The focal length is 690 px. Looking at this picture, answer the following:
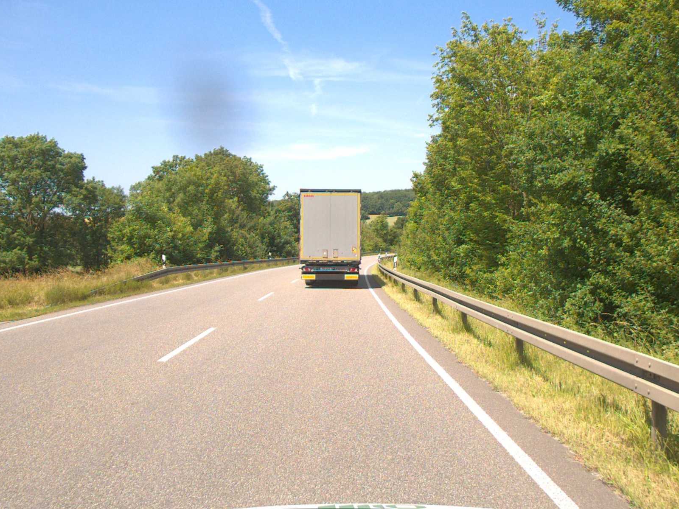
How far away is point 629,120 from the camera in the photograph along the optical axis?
39.3ft

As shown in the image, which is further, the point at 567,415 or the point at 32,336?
the point at 32,336

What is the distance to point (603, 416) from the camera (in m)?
5.93

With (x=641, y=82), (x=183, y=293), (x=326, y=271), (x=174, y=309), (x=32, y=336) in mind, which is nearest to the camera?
(x=32, y=336)

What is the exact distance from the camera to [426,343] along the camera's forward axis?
11.5 metres

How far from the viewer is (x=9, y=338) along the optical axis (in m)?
11.8

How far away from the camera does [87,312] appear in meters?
16.6

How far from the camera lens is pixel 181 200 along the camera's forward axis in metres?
49.9

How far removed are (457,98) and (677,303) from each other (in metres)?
14.2

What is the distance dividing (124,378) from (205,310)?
9502 millimetres

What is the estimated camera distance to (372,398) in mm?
7346

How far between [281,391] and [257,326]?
643 cm

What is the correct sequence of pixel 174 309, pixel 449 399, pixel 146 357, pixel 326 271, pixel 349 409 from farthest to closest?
pixel 326 271 > pixel 174 309 > pixel 146 357 > pixel 449 399 > pixel 349 409

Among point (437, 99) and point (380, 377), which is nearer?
point (380, 377)

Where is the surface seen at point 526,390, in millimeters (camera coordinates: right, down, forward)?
(2029, 1409, 7459)

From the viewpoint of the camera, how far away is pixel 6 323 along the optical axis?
13.9 metres

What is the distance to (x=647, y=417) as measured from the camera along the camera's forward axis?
5.35m

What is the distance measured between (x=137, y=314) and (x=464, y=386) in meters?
10.5

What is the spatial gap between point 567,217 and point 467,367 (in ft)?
22.2

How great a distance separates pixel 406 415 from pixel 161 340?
632 centimetres

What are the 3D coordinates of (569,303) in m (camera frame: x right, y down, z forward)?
(4.63, 0.93, 13.82)

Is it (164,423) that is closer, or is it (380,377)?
(164,423)

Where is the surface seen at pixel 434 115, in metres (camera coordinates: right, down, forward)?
(3.99, -5.58, 28.88)
